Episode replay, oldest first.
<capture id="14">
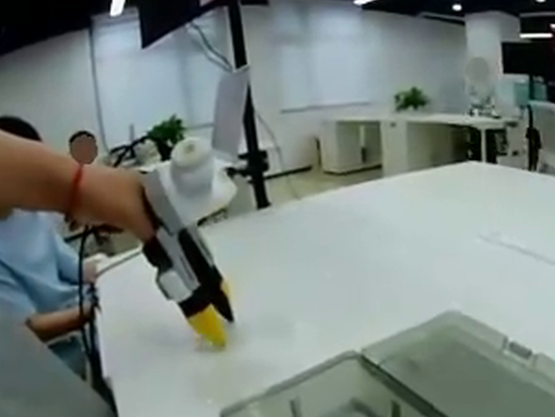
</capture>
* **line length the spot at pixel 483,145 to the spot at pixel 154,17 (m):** 3.34
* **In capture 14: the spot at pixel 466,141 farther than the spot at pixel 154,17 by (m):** 2.97
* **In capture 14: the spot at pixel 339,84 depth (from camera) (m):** 5.49
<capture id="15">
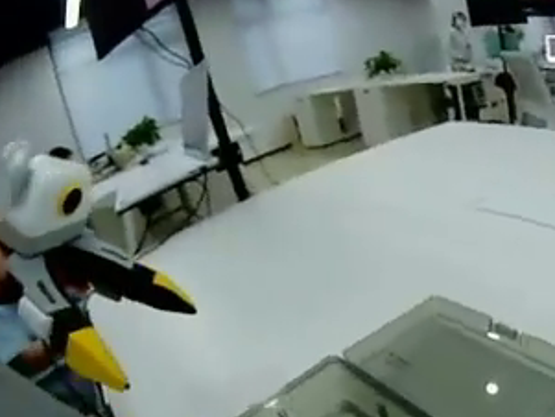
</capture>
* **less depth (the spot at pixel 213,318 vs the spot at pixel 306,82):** spot at pixel 213,318
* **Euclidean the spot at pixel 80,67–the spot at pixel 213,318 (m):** 5.17
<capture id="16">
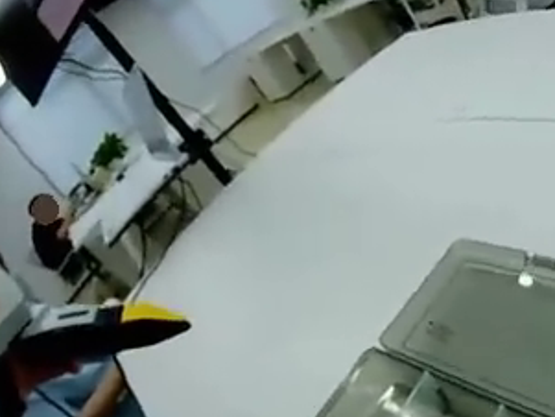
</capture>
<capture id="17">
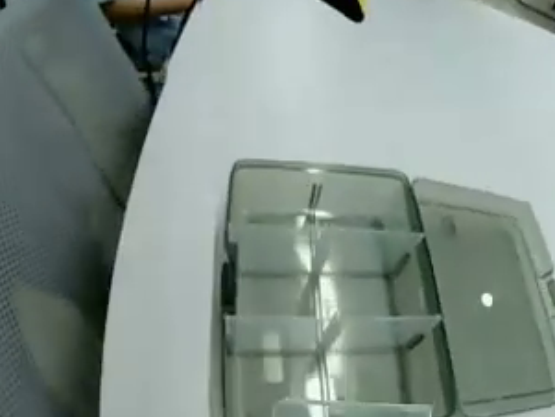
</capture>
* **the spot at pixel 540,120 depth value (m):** 0.42
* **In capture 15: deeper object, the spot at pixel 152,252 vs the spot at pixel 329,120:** spot at pixel 329,120
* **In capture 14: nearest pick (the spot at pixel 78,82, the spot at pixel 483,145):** spot at pixel 483,145
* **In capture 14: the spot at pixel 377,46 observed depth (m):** 5.62
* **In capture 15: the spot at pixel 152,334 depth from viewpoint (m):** 0.48
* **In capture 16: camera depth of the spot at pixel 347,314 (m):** 0.35
